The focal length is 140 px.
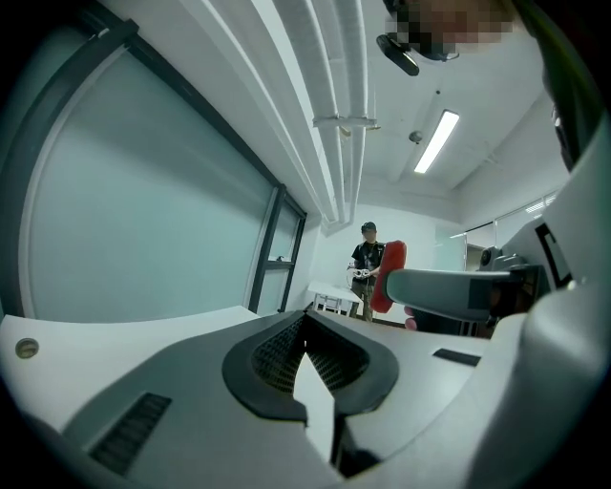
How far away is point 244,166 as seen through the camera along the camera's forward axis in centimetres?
101.1

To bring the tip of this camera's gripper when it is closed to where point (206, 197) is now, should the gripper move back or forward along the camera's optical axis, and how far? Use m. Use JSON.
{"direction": "forward", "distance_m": 0.676}

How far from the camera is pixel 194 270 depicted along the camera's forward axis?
799mm

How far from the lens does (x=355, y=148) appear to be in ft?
3.207

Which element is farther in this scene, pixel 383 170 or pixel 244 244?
pixel 383 170

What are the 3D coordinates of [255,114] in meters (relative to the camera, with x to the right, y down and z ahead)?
(-0.272, -0.713, 0.611)

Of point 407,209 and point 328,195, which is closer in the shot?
point 328,195

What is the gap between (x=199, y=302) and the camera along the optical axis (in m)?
0.858

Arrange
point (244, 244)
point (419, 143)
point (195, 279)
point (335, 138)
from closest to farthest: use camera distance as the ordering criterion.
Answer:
point (195, 279), point (335, 138), point (244, 244), point (419, 143)

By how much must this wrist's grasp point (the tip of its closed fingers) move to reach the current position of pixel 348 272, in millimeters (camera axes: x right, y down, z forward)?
(897, 544, 2761)

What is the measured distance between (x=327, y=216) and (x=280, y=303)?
185.3 cm

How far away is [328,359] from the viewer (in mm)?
80

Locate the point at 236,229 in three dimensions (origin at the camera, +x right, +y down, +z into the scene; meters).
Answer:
(-0.557, -0.114, 1.103)

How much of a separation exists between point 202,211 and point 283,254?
1316 mm

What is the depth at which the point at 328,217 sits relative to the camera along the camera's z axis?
286.7 centimetres

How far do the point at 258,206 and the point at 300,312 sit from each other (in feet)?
4.372

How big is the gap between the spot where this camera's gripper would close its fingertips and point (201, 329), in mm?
507

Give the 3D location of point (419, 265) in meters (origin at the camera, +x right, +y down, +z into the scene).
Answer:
(2.414, 0.450, 2.562)

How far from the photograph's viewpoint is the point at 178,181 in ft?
1.926

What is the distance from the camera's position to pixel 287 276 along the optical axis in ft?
7.513

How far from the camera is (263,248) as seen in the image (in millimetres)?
1411

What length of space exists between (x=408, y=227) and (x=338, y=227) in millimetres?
1545

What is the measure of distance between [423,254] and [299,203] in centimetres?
278.4

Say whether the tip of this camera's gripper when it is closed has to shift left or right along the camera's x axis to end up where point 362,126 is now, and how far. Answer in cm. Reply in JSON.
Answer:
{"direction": "right", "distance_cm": 35.1}

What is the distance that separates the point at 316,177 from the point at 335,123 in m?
0.789

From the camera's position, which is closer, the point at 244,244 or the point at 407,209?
the point at 244,244

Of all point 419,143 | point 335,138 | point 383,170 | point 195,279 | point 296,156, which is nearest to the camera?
point 195,279
